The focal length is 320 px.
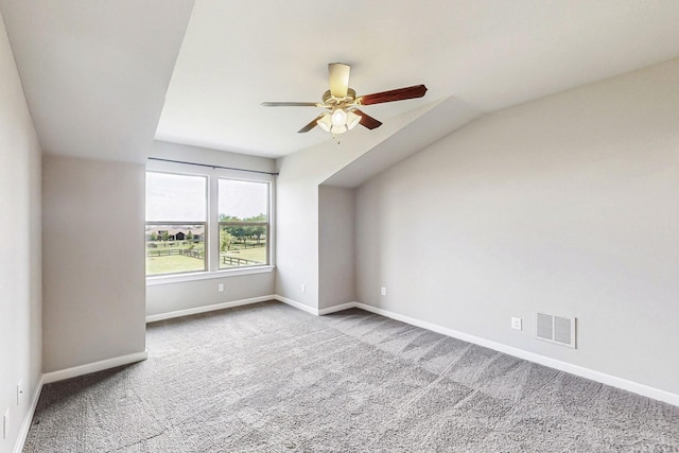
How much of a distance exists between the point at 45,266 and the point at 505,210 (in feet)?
14.1

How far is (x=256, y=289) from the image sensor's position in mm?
5348

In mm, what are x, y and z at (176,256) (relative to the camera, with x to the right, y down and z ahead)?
(-2403, 438, 4656)

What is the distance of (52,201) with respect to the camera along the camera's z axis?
8.79 feet

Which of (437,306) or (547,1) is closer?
(547,1)

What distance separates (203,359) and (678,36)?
4590 mm

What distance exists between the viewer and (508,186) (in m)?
3.29

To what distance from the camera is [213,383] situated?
8.94 feet

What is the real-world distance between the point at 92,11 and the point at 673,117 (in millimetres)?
3734

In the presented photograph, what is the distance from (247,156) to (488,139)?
3.61m

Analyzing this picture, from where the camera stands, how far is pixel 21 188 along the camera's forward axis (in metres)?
1.95

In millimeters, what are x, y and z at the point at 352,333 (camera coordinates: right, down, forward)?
(165, 1330, 3916)

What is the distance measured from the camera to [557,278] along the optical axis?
117 inches

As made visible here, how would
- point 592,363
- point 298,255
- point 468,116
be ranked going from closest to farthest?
1. point 592,363
2. point 468,116
3. point 298,255

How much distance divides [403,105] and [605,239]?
216 centimetres

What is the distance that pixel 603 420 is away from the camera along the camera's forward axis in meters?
2.20

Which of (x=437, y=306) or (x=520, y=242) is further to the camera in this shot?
(x=437, y=306)

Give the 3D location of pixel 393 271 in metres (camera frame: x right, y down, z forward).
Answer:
(0.76, 0.63, 4.49)

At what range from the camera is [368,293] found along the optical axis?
4.89 m

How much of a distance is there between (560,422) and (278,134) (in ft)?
13.0

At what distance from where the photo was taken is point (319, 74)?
255cm

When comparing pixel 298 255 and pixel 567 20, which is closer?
pixel 567 20

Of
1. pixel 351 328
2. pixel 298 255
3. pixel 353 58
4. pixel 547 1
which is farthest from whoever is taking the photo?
pixel 298 255
